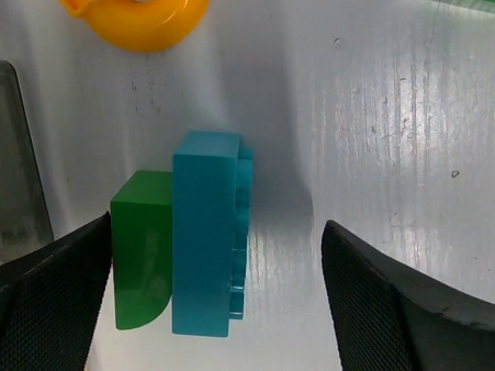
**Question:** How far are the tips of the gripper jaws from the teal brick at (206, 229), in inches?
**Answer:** 0.8 inches.

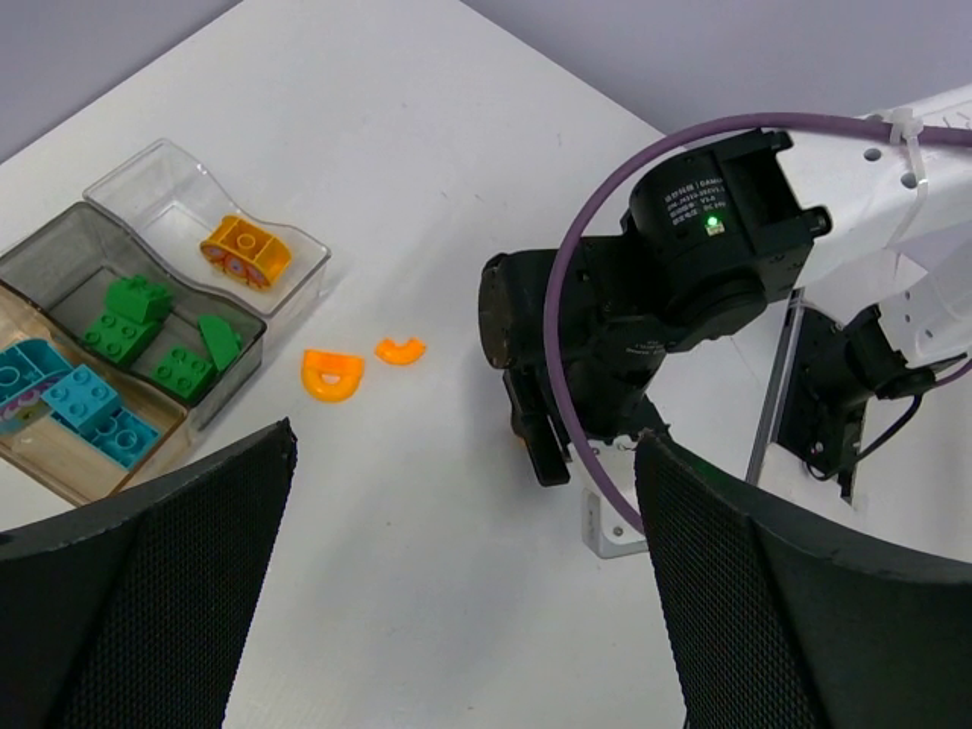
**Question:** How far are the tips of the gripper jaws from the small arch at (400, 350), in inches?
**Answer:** 14.6 inches.

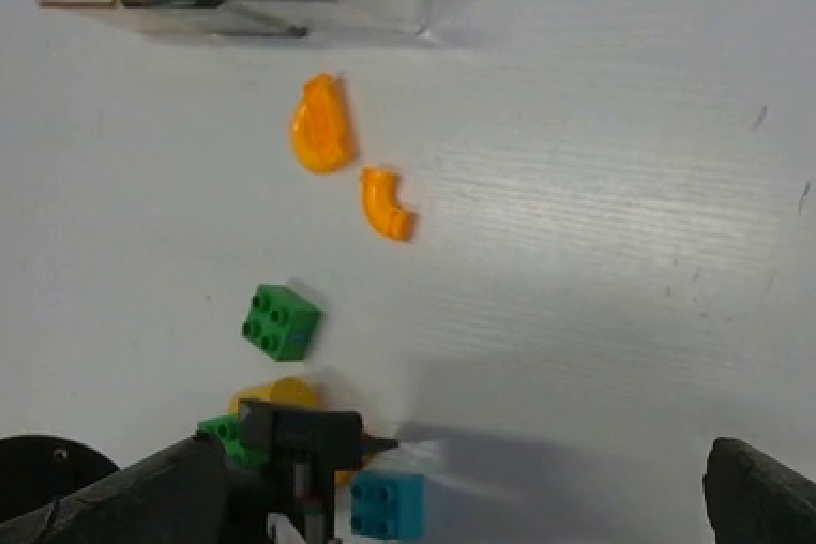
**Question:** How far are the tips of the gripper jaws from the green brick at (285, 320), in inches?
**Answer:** 12.3 inches.

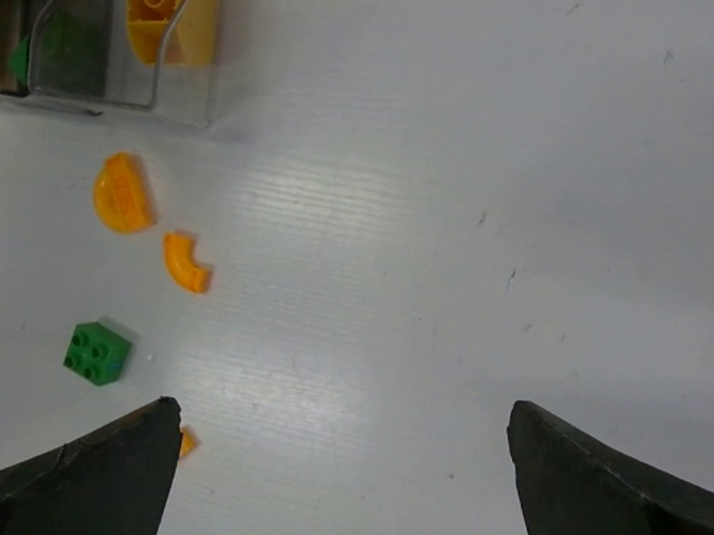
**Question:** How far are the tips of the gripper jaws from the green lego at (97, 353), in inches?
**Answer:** 11.2 inches.

